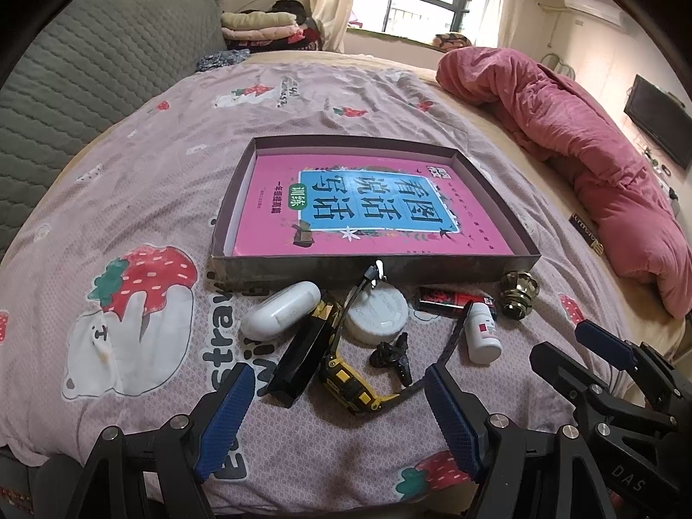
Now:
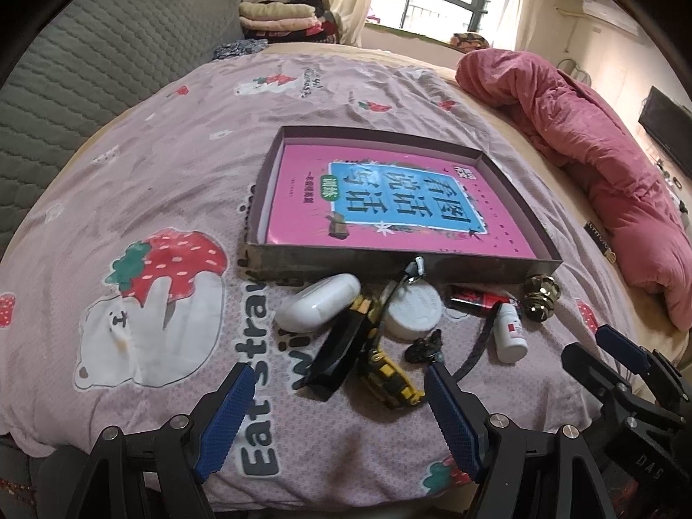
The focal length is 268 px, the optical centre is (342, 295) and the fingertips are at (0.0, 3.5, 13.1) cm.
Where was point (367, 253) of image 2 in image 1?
[331, 259]
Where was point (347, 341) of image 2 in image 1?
[308, 348]
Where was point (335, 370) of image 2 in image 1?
[295, 377]
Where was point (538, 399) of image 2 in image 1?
[518, 400]
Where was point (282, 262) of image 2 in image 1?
[246, 273]
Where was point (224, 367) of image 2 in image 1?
[194, 376]
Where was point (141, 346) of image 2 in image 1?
[121, 358]
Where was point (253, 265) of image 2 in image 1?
[219, 277]
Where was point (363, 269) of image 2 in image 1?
[329, 275]
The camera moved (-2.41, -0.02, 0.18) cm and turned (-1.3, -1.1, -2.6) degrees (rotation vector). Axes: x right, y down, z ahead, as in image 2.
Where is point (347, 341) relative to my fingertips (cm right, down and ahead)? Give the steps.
Same point in image 1: (308, 348)
Lens distortion: small
Corrected for the turn = (308, 348) rotated by (1.3, 1.1, 2.6) degrees = (311, 340)
Parallax in x = 311 - 347 = -36 px
Pixels from centre = 311 - 342 = -31 px
Depth = (focal length · move right - pixels from centre · move ahead) / parallax = (268 · (-2.41) - (-31) · 0.18) / (-36) = (-645.88 - (-5.58)) / (-36) = -640.3 / (-36) = 17.8 cm
Right of the camera = (x - centre x) · depth / focal length = (347 - 342) · 17.8 / 268 = 0.3 cm
Down from the camera = (y - centre y) · depth / focal length = (341 - 295) · 17.8 / 268 = 3.1 cm
From the fingertips = (right, down, depth) - fingertips = (0.3, 3.1, 17.8) - (0.0, 3.5, 13.1) = (0.3, -0.4, 4.7) cm
Is that point where the fingertips would close? no
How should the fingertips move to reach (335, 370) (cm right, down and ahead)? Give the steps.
Same point in image 1: (295, 377)
Lens distortion: small
Corrected for the turn = (295, 377) rotated by (1.3, 1.1, 2.6) degrees = (297, 368)
Parallax in x = 297 - 335 = -38 px
Pixels from centre = 297 - 342 = -45 px
Depth = (focal length · move right - pixels from centre · move ahead) / parallax = (268 · (-2.41) - (-45) · 0.18) / (-38) = (-645.88 - (-8.1)) / (-38) = -637.78 / (-38) = 16.8 cm
Right of the camera = (x - centre x) · depth / focal length = (335 - 342) · 16.8 / 268 = -0.4 cm
Down from the camera = (y - centre y) · depth / focal length = (370 - 295) · 16.8 / 268 = 4.7 cm
From the fingertips = (right, down, depth) - fingertips = (-0.4, 4.7, 16.8) - (0.0, 3.5, 13.1) = (-0.4, 1.2, 3.7) cm
Is that point where the fingertips would close? no
